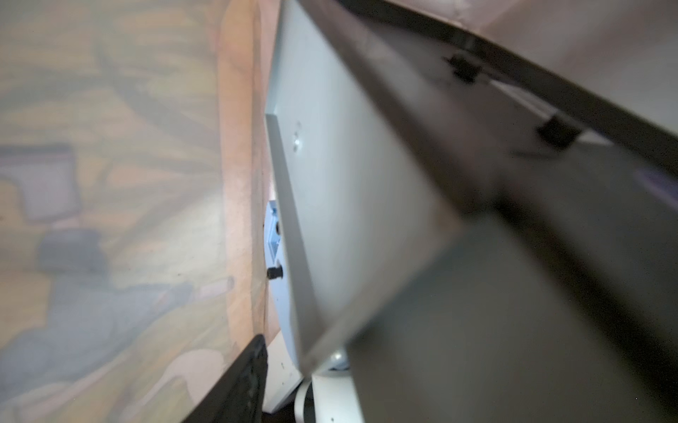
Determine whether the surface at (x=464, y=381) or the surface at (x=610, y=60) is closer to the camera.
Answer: The surface at (x=464, y=381).
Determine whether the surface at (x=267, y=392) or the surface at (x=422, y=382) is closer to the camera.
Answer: The surface at (x=422, y=382).
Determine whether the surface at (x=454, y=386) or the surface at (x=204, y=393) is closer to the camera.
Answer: The surface at (x=454, y=386).
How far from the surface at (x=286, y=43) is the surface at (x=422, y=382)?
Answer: ~11.2 cm.
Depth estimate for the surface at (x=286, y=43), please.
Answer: ~9.4 cm.
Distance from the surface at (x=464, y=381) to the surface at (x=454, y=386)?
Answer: ~0.2 cm.
